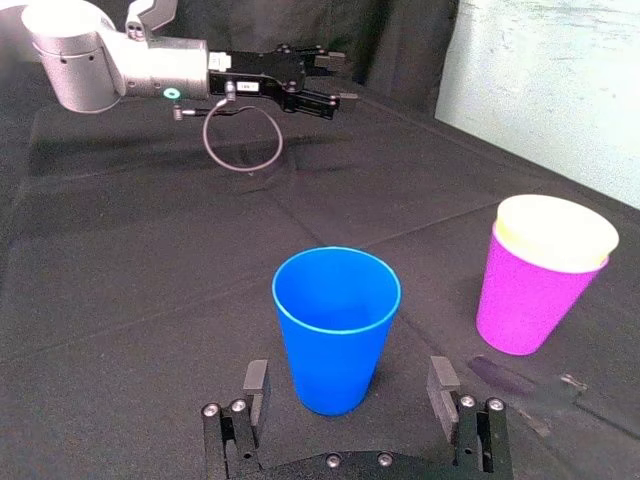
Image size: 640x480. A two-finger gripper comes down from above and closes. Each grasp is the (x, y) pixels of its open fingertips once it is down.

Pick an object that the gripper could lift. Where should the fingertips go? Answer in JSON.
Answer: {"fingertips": [[470, 238], [614, 290]]}

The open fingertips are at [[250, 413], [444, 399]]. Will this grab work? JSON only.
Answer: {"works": false, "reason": "slips"}

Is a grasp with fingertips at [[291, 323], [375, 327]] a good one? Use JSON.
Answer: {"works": false, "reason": "too_narrow"}

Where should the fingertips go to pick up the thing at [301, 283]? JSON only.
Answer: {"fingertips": [[255, 320], [412, 331]]}

